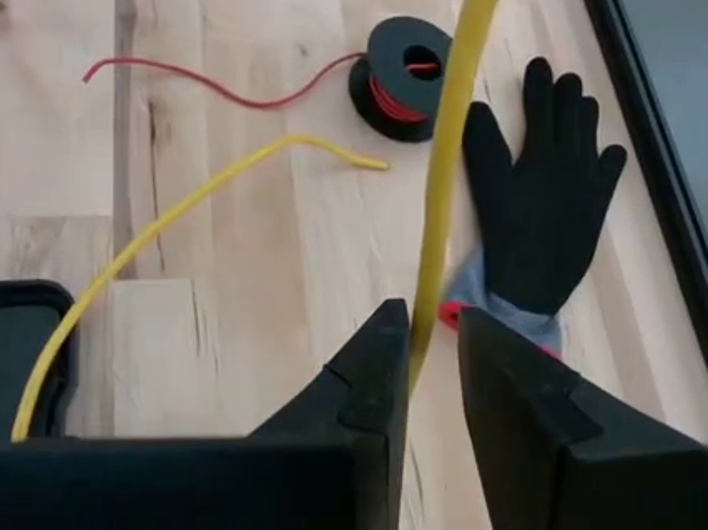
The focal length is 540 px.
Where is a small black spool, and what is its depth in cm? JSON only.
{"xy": [406, 42], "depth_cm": 31.4}
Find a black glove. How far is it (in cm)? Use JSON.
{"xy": [542, 198], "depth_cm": 33.8}
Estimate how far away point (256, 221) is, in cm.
27.5
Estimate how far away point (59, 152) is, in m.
0.250
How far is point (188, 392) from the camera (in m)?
0.235
